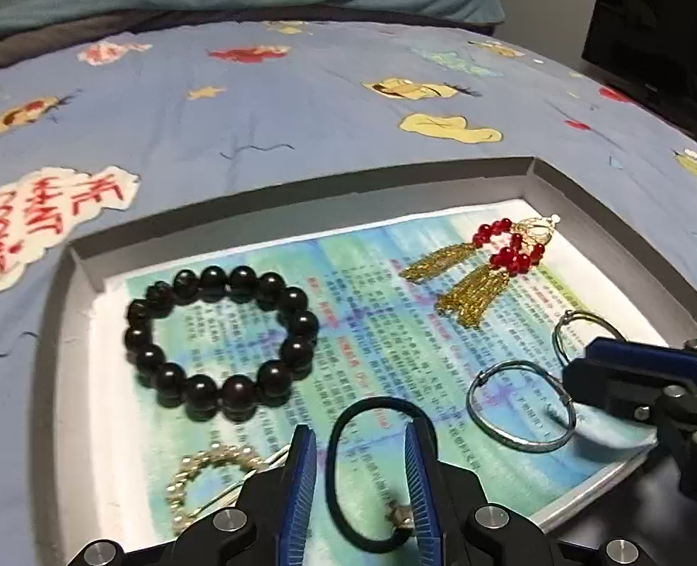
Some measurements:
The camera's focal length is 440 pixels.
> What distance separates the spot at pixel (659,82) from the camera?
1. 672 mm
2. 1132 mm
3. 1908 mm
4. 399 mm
2.
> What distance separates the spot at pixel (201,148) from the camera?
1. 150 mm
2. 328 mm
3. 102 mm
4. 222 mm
2.
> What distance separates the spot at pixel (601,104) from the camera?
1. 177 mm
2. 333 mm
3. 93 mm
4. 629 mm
4.
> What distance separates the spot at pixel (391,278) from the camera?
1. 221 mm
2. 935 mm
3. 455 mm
1.
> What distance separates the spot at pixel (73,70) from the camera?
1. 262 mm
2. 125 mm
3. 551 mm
3.
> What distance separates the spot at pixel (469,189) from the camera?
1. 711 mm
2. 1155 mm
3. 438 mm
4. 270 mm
4.
